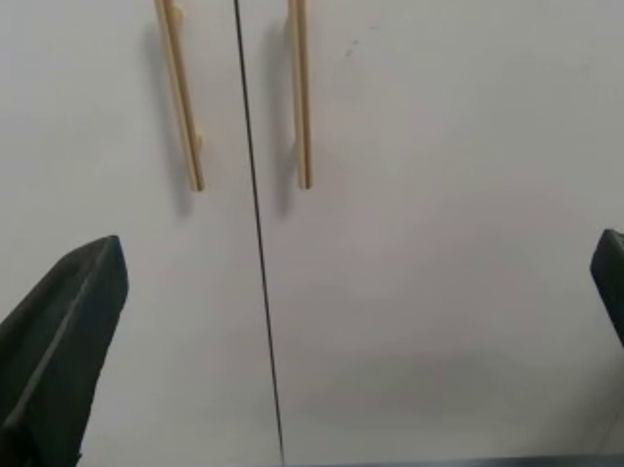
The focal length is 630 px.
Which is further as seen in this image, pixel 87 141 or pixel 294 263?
pixel 294 263

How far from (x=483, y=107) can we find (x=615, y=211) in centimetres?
15.4

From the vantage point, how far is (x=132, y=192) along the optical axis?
474 mm

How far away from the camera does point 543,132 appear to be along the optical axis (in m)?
0.450

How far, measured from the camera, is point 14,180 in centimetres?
46.6

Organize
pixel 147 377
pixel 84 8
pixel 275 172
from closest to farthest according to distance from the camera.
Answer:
pixel 84 8 < pixel 275 172 < pixel 147 377

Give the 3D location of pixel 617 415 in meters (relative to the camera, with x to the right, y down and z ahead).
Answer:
(0.342, 0.204, 0.688)

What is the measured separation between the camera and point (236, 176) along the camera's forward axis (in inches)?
18.37

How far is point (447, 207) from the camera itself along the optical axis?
49.0 cm

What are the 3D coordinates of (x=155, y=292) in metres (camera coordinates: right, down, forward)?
(-0.134, 0.051, 0.541)

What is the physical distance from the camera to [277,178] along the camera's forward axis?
0.468 metres

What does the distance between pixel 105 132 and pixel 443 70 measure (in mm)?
231

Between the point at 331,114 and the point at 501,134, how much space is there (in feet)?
0.398

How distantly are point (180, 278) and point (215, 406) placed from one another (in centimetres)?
18.4

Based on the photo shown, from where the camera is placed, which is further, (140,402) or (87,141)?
(140,402)

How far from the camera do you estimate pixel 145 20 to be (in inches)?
15.47

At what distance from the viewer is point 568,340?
1.963 ft

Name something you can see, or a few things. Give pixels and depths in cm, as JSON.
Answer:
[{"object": "cupboard doors", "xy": [269, 199], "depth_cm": 48.0}]
